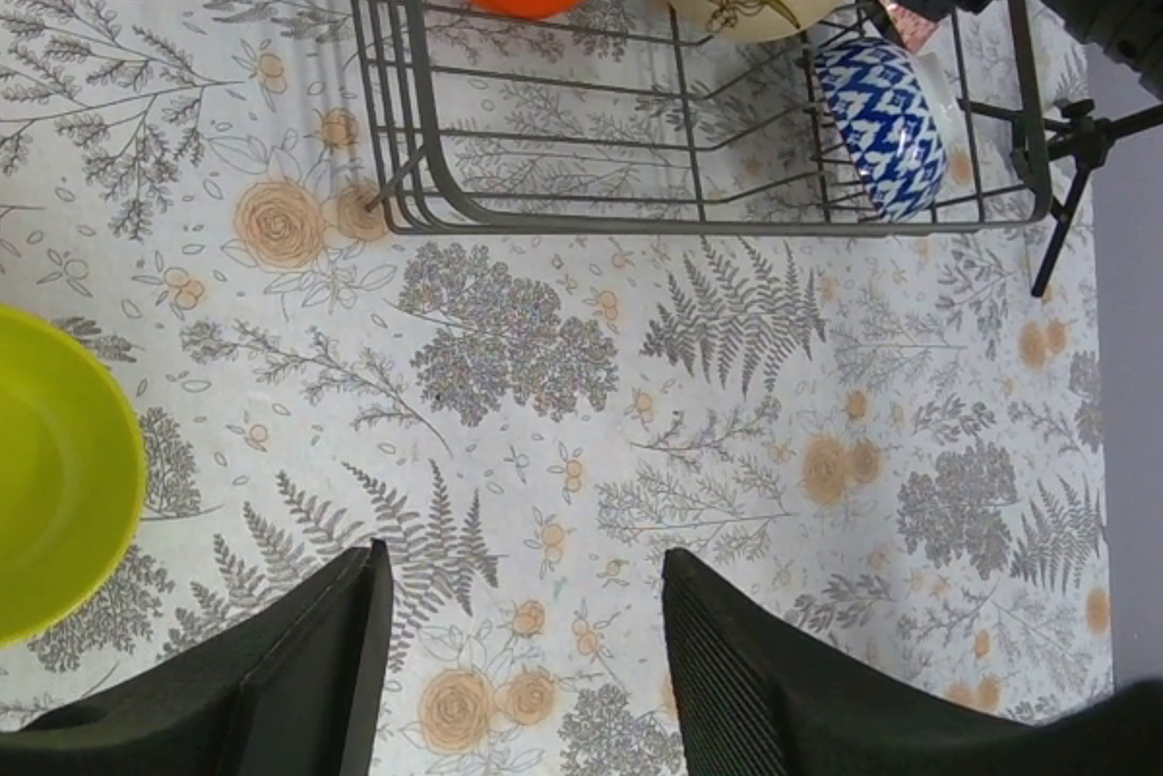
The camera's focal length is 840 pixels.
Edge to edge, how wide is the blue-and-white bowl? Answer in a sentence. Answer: My estimate is 0.049 m.
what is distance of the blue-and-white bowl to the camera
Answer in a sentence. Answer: I'd estimate 0.434 m.
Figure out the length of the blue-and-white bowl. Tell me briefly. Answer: Probably 0.100 m.
